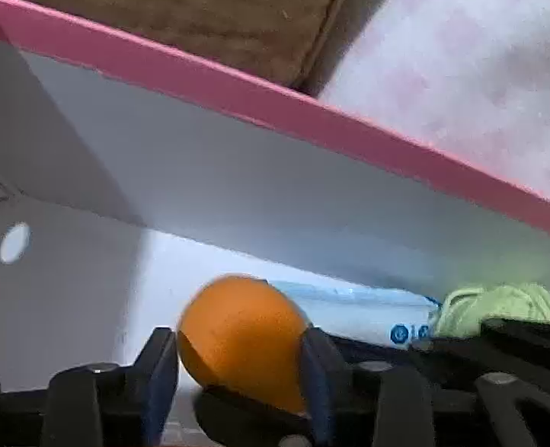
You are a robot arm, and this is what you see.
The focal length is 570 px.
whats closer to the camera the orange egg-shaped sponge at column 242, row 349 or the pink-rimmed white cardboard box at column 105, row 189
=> The orange egg-shaped sponge.
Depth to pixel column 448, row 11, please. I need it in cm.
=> 18.2 cm.
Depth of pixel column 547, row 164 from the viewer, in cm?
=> 20.7 cm.
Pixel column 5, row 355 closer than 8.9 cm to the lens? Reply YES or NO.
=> NO.
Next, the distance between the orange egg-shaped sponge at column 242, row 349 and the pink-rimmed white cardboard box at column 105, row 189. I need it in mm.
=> 81 mm.
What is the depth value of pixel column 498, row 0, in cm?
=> 17.0 cm.
